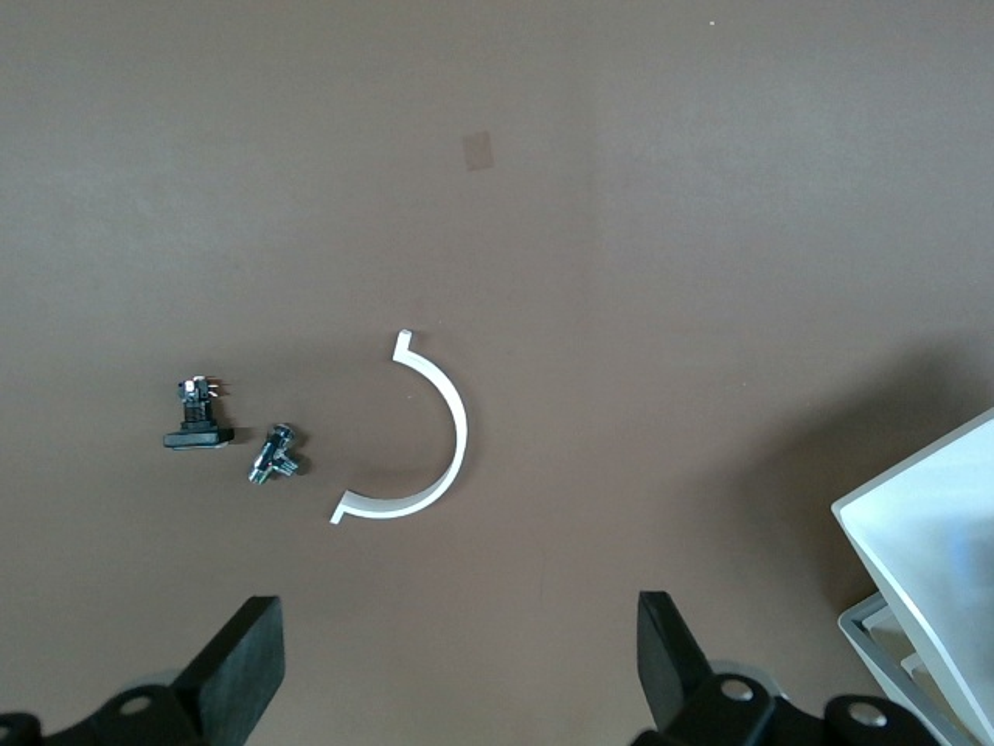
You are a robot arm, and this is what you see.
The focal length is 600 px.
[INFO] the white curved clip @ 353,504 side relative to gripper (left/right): left
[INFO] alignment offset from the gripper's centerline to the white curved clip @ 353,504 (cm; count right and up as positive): -13.1, -9.1
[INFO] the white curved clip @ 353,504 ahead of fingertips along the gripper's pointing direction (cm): 39.9
